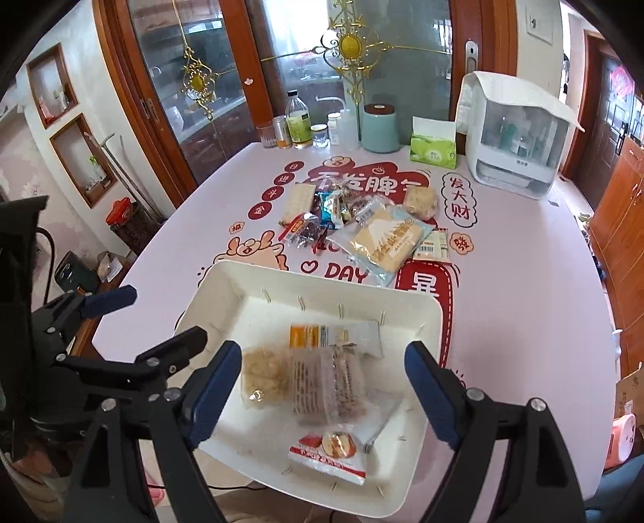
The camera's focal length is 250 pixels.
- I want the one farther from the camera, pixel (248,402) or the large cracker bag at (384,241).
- The large cracker bag at (384,241)
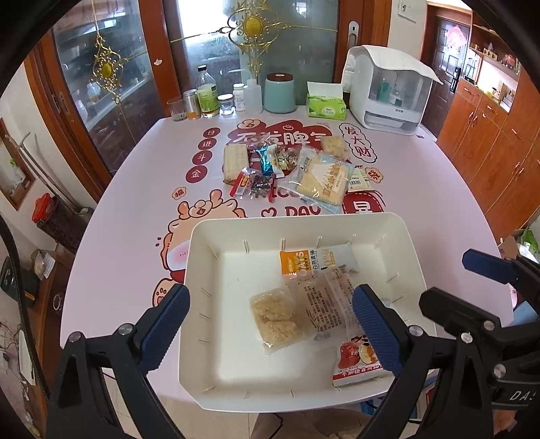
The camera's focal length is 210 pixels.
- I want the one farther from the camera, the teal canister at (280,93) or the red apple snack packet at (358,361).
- The teal canister
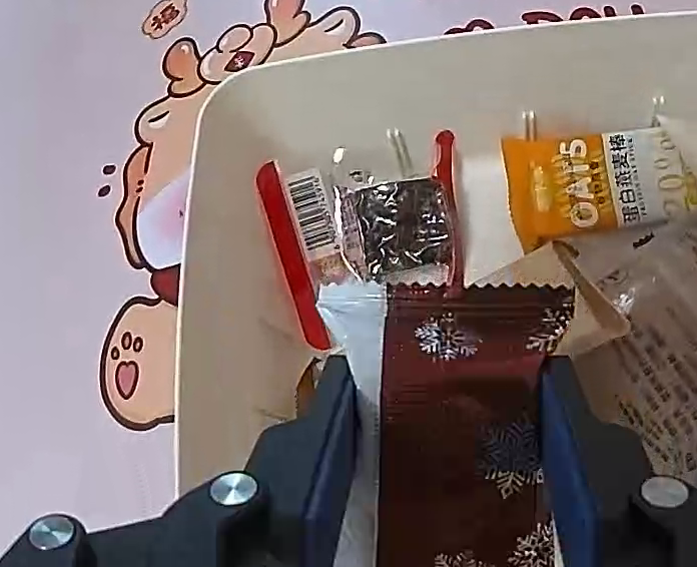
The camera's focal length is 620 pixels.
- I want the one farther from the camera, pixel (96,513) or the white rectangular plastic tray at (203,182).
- Pixel (96,513)
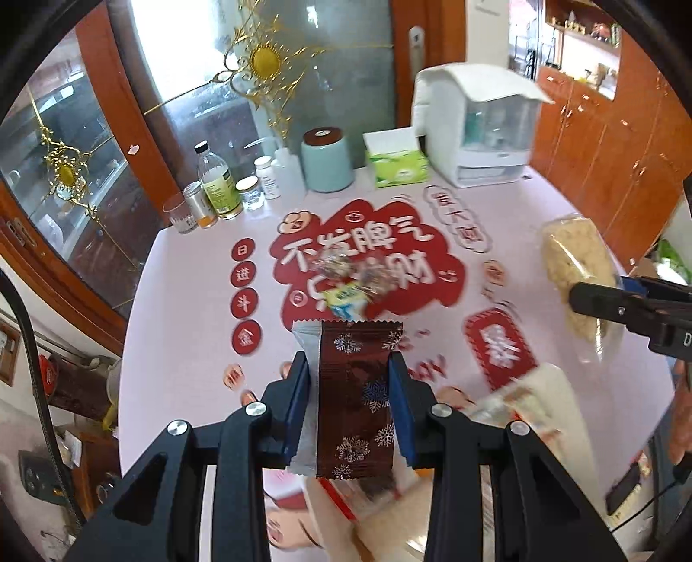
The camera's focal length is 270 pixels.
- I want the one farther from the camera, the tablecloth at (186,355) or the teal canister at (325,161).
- The teal canister
